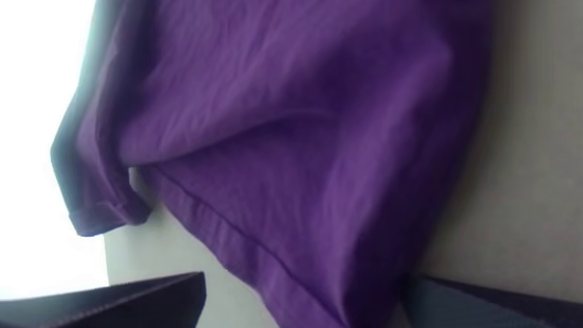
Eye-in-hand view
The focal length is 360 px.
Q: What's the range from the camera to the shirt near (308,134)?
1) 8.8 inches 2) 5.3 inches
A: 2
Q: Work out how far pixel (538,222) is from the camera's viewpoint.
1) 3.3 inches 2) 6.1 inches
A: 1
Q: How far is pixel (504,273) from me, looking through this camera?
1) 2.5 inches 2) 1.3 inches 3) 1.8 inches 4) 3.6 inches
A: 4
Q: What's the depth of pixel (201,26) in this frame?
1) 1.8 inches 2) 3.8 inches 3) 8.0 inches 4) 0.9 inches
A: 3
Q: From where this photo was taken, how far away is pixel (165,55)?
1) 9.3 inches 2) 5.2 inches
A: 1
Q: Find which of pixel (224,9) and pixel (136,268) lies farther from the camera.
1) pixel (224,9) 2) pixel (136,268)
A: 2
